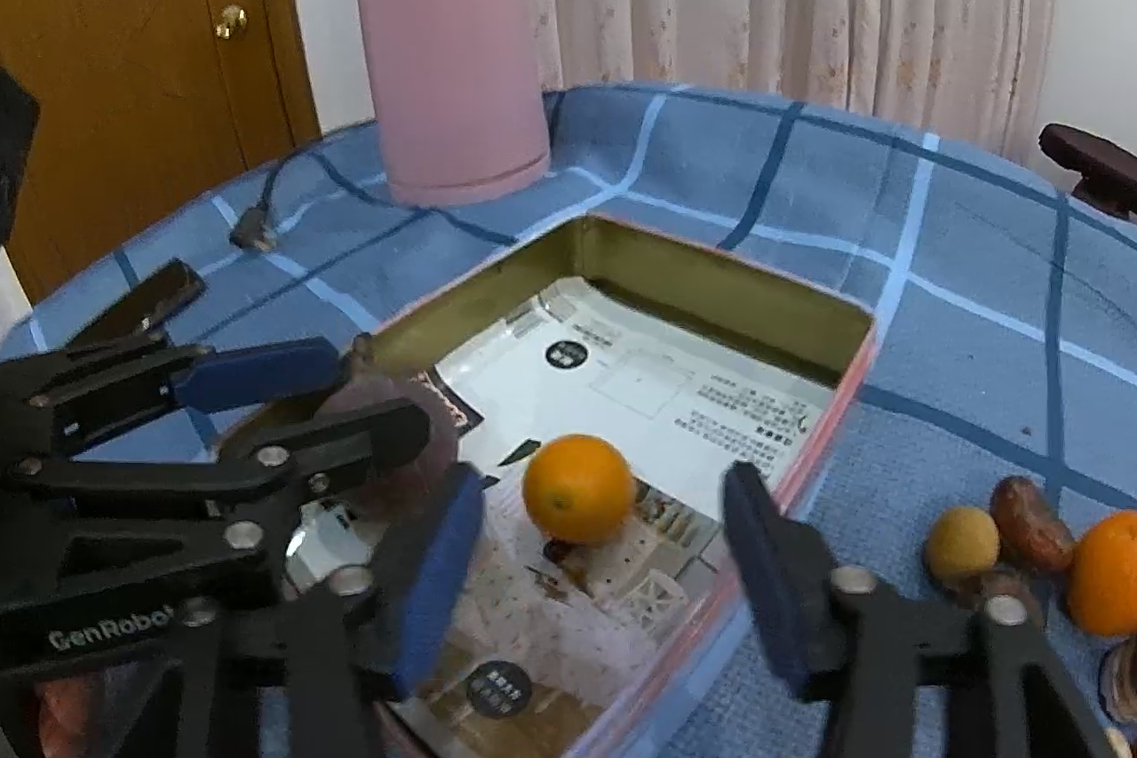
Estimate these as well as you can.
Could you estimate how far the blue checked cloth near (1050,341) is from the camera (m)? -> 0.225 m, roughly.
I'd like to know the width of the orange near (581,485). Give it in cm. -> I'd put it at 3.3 cm.
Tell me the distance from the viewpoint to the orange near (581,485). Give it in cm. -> About 14.7 cm.
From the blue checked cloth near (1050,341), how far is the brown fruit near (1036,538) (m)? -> That's roughly 0.164 m.
